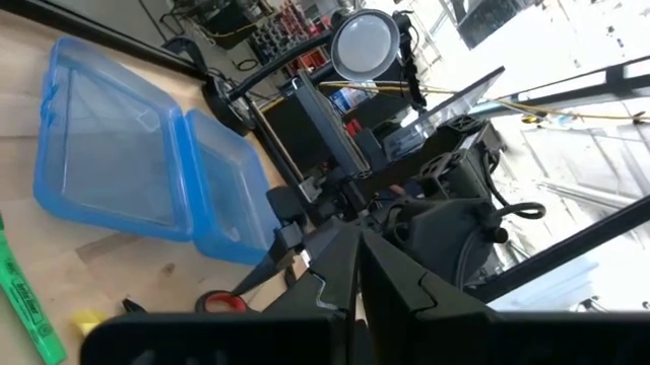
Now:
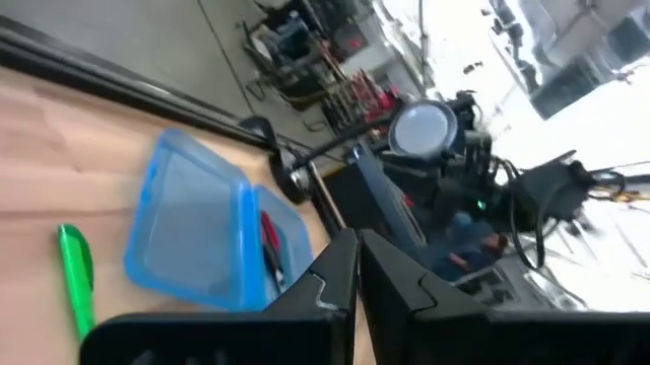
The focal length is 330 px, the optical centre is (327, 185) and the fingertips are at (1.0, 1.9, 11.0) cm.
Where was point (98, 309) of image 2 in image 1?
[13, 249]
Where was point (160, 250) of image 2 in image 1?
[83, 182]
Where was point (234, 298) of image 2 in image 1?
[181, 230]
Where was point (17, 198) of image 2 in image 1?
out of view
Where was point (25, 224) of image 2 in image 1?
out of view
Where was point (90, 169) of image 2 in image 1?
out of view
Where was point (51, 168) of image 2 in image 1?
out of view
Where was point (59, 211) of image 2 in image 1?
out of view
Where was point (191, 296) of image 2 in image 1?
[129, 228]
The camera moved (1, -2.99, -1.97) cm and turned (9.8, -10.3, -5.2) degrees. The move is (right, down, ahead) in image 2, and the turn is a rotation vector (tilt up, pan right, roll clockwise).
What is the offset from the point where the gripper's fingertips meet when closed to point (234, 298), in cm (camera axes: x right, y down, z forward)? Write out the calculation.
In image 1: (181, 230)
Lens distortion: small
Corrected for the turn = (181, 230) rotated by (-9.8, 10.3, 5.2) degrees = (238, 274)
Disparity in y = 274 - 298 = -24 px
Pixels from centre = 274 - 185 = 89 px
Depth = (focal length · move down - pixels from centre · move ahead) / disparity = (330 · (-2.99) - 89 · (-1.97)) / (-24) = (-986.7 - (-175.33)) / (-24) = -811.37 / (-24) = 33.8 cm
Right of the camera ≈ -9.7 cm
Down from the camera ≈ 11.7 cm
From the fingertips = (right, down, depth) - fingertips = (-9.7, 11.7, 33.8) - (1.0, 1.9, 11.0) = (-10.7, 9.8, 22.8) cm
Is that point where the fingertips would close? no
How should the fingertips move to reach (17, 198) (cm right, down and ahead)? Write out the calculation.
In image 1: out of view, so can't triangulate
Depth ≈ 20.4 cm
Right of the camera ≈ -19.4 cm
Down from the camera ≈ 0.8 cm
From the fingertips = (right, down, depth) - fingertips = (-19.4, 0.8, 20.4) - (1.0, 1.9, 11.0) = (-20.4, -1.1, 9.4) cm
Is that point where the fingertips would close? no
